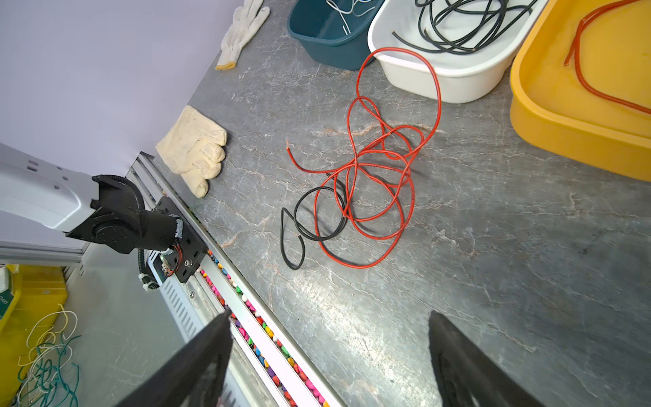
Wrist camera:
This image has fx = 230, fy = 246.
Depth of the white tray @ <469, 74> from the viewer? Roughly is fine. Around 21 cm.
What is the forward (approach-axis) distance from the jaw tips to the yellow bin @ <588, 129>? Roughly is fine. Around 10 cm.
The gripper should point straight at the yellow bin @ <588, 129>. How far must it move in each in-plane direction? Roughly is fine. 19 cm right / 5 cm up.
What's the left-right separation from the fingertips to the white tray @ <469, 74>? Roughly is fine. 13 cm right.
